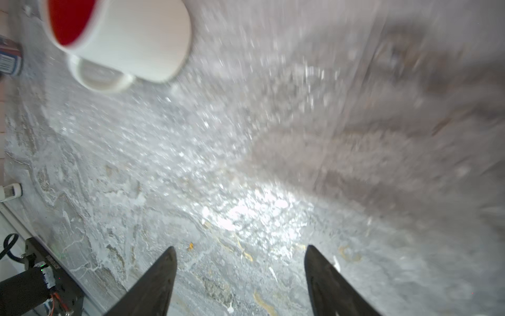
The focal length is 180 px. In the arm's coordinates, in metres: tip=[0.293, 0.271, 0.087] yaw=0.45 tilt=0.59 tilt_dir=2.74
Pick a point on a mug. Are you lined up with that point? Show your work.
Mug: at (132, 36)
Going straight down, the gripper lands at: (274, 214)
Error right in the image ≈ -0.095 m
Error up in the image ≈ 0.132 m
Image right, in the arm's axes = (cos(yaw), sin(yaw)) = (cos(0.45), sin(0.45)) = (0.900, 0.435)
Image up, in the arm's axes = (-sin(yaw), cos(yaw)) = (-0.435, 0.900)
Move = error right × image right + error up × image up = -0.095 × (0.900, 0.435) + 0.132 × (-0.435, 0.900) = (-0.143, 0.077) m
Goal = tip + move = (0.293, 0.271) + (-0.143, 0.077) = (0.150, 0.348) m
Length of the move = √((-0.143)² + 0.077²) = 0.162 m
Lined up (within 0.02 m)? 0.162 ≥ 0.02, so no
